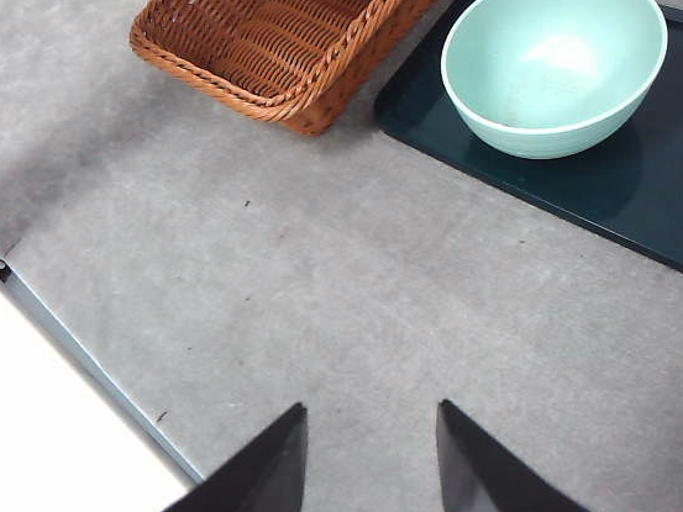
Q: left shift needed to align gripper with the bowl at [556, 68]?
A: No.
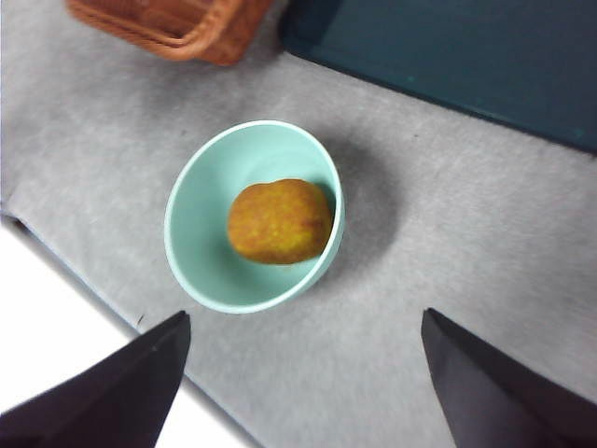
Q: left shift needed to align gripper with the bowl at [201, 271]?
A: Yes.
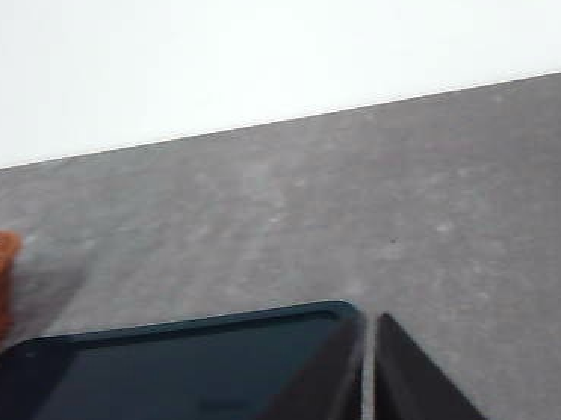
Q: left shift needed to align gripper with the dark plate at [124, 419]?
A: Yes.
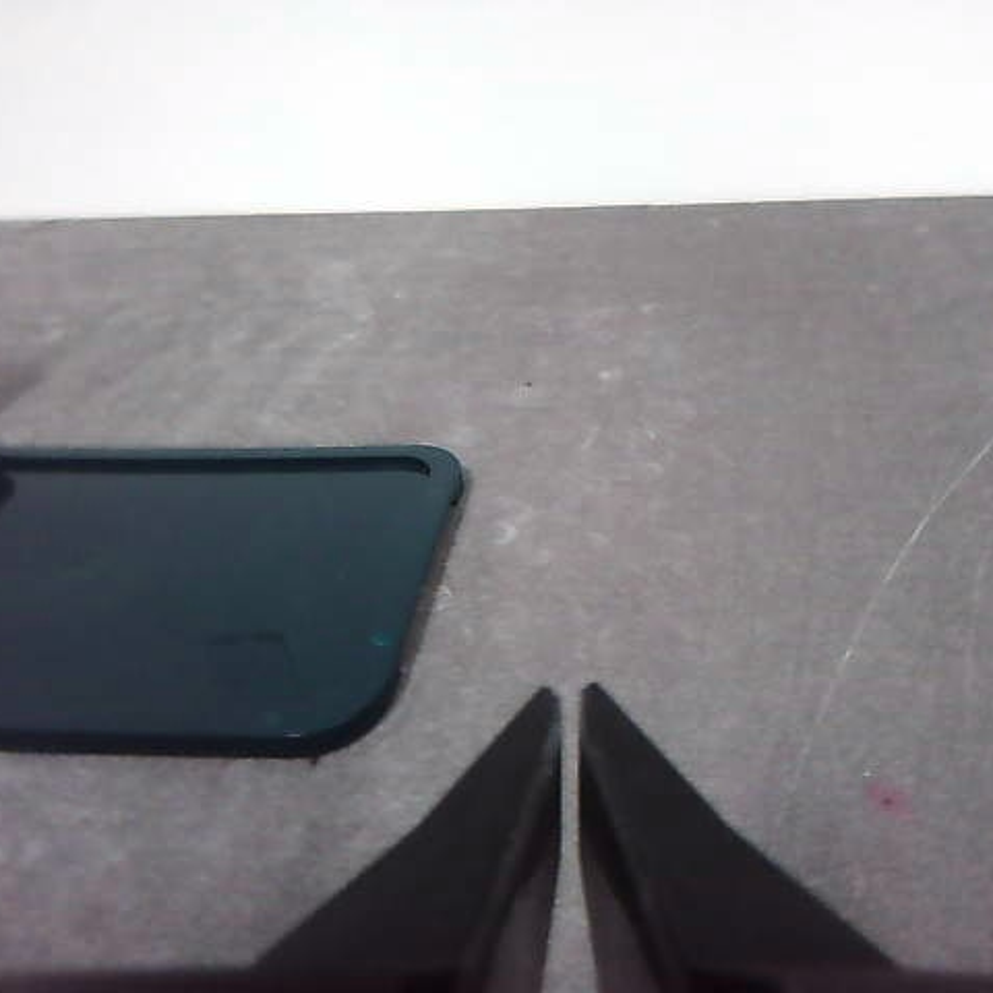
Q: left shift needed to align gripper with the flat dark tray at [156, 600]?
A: Yes.
